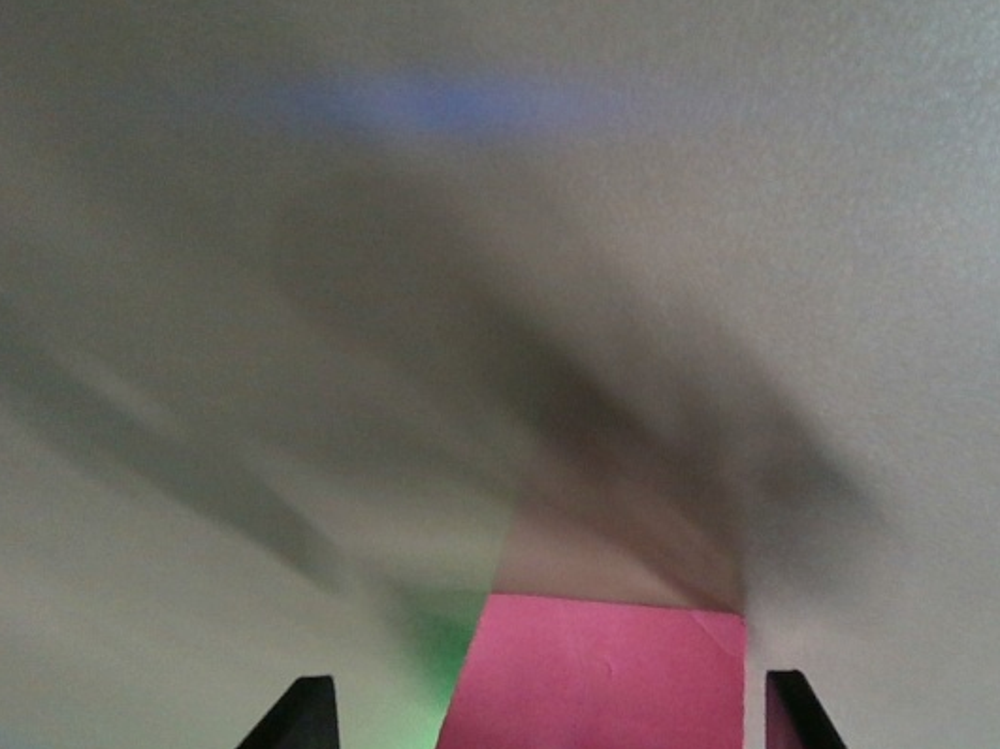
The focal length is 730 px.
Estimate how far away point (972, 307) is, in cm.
10.9
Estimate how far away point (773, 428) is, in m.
0.128
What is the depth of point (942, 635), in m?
0.151
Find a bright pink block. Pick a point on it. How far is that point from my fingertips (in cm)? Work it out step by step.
Where the fingertips would meet: at (553, 682), depth ~ 16.4 cm
Bright pink block: at (590, 744), depth ~ 13.6 cm
Ahead = object depth - fingertip depth = 13.6 - 16.4 = -2.8 cm
Right of the fingertips ~ 0.9 cm
Down from the fingertips ~ 0.2 cm
Straight-line distance = sqrt(ahead**2 + right**2 + down**2) = sqrt((-2.8)**2 + 0.9**2 + 0.2**2) = 2.9 cm
